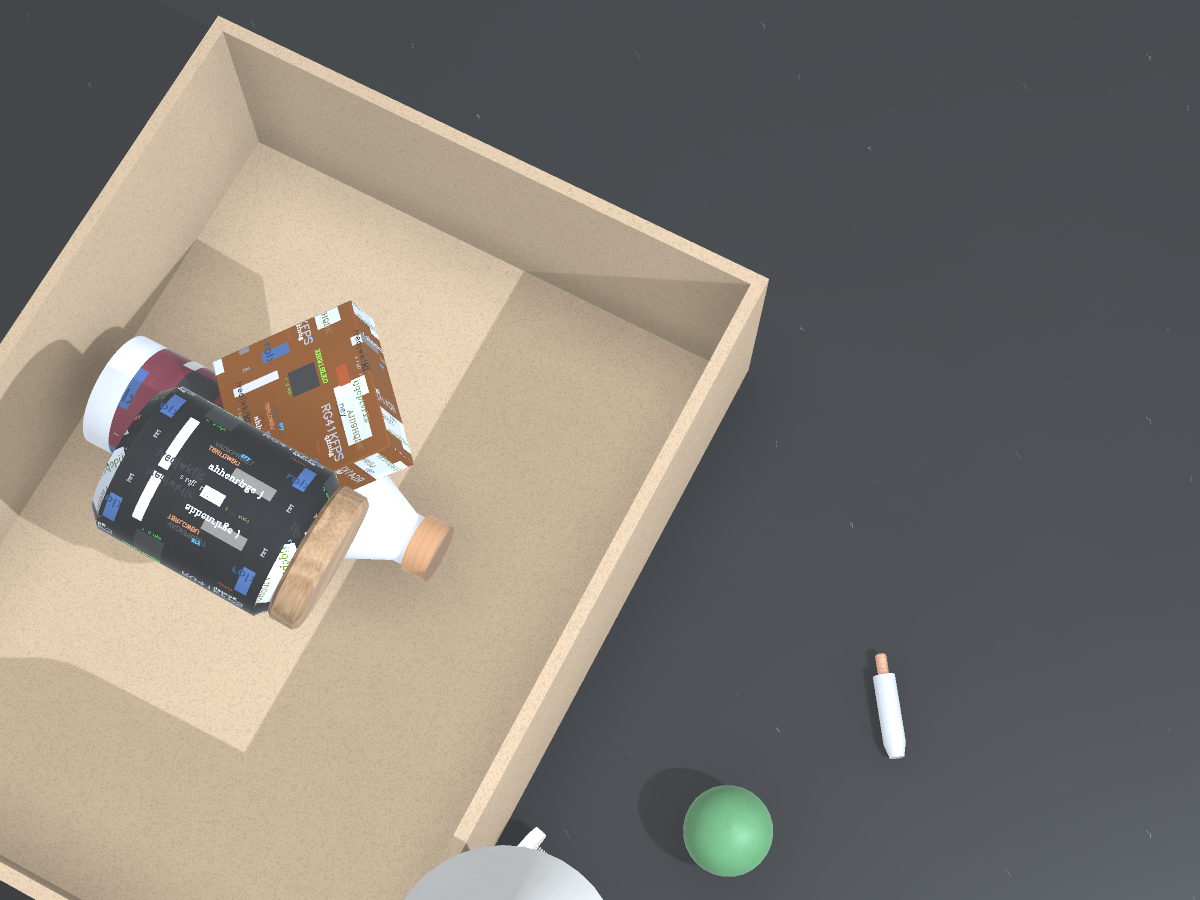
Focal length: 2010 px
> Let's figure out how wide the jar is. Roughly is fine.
Approx. 7 cm.
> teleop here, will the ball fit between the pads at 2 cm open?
Nope.
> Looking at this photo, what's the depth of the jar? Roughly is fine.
Approx. 86 cm.
